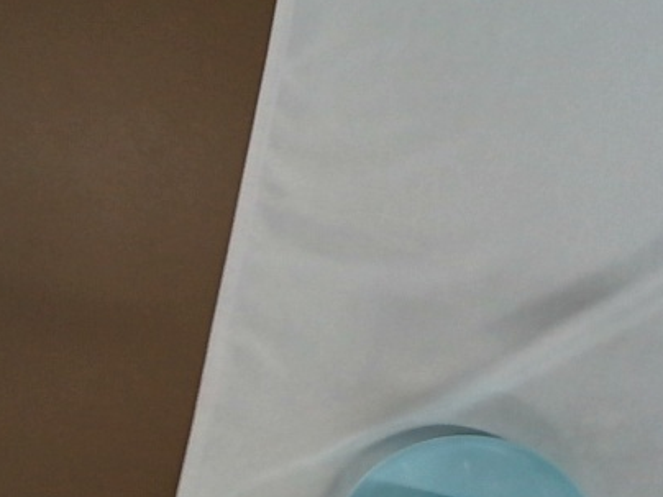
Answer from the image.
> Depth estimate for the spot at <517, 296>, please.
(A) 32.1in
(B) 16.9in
B
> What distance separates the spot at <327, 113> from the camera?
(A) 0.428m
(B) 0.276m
A
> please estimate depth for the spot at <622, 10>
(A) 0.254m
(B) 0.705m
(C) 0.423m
C
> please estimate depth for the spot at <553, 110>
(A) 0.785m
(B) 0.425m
B
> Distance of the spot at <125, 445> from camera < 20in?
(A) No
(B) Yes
B
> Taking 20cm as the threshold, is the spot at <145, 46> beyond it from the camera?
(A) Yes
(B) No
A
